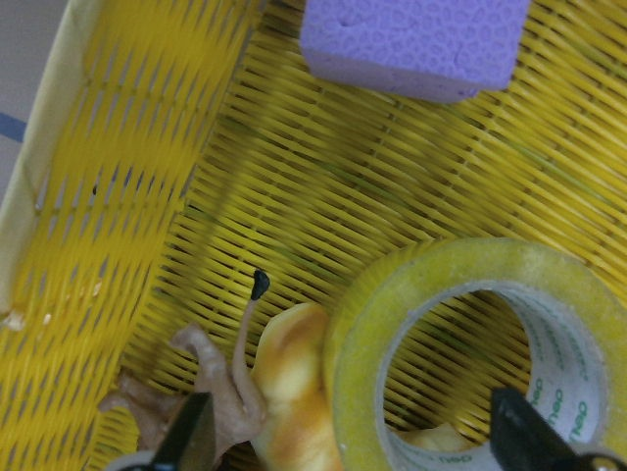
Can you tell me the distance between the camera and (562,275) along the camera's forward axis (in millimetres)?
154

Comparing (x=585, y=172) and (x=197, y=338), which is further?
(x=585, y=172)

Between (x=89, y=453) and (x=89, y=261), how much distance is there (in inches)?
4.76

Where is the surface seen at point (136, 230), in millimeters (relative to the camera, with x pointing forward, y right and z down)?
(196, -77, -2)

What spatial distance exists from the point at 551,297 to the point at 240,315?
5.35 inches

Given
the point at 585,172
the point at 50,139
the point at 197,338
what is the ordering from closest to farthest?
1. the point at 50,139
2. the point at 197,338
3. the point at 585,172

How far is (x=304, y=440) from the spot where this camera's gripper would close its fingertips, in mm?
47

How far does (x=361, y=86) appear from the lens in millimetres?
188

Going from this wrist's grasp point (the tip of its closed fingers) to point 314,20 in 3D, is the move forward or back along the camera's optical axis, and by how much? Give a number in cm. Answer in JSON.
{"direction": "back", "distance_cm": 3.1}

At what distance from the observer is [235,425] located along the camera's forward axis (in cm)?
17.5

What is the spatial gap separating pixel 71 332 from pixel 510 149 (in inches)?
7.98

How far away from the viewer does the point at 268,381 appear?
0.641 feet

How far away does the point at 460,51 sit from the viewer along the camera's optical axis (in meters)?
0.129

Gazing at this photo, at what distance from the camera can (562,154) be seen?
0.195 m

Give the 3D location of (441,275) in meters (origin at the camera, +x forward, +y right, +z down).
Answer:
(0.154, 0.042, 0.013)

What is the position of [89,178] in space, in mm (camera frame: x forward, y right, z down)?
(164, -82, -21)

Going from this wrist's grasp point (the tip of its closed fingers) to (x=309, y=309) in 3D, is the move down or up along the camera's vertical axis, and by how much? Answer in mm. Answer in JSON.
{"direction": "up", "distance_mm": 24}

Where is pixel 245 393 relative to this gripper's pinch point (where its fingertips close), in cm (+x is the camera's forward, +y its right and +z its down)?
(1.3, -3.8, 0.2)

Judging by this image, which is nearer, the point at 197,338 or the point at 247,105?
the point at 197,338

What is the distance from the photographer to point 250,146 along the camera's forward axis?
20.4 centimetres

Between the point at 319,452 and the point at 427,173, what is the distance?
129 millimetres

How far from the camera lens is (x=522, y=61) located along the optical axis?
7.40 inches

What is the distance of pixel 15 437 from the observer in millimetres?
192

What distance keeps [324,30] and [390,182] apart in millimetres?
86

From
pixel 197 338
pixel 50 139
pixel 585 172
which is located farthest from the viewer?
pixel 585 172

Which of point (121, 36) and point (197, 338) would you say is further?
point (197, 338)

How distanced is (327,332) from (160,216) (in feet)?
0.298
